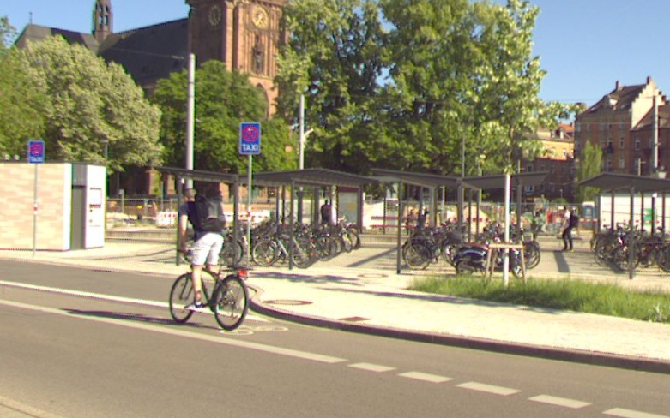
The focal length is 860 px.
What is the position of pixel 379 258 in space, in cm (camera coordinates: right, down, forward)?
(152, 155, 2774)

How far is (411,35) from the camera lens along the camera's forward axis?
219 feet

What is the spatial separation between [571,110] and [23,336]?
10.8 metres

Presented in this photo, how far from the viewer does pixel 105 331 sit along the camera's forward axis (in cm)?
1106

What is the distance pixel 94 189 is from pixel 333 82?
37.3 m

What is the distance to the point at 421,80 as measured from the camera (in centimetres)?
6339

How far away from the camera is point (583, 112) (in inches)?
655

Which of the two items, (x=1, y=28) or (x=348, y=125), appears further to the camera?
(x=1, y=28)

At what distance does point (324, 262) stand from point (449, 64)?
44.8m

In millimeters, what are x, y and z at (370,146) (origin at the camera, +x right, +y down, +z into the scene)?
(2739, -4487, 63672)

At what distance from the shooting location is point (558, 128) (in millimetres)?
16773

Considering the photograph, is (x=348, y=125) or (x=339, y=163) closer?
(x=348, y=125)

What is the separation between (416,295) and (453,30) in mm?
53002

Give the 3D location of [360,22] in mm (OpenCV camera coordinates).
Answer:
(2346, -15565, 73279)

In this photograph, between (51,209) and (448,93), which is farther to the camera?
(448,93)

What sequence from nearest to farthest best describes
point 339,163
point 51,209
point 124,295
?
point 124,295 → point 51,209 → point 339,163

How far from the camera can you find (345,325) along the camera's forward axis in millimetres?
10910

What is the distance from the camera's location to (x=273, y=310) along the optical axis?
12.6 meters

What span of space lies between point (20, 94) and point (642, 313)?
7108 cm

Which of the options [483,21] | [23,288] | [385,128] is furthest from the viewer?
[385,128]

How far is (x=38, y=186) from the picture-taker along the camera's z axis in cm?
2872

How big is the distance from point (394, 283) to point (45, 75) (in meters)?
68.5

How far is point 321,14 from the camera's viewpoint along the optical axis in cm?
6770
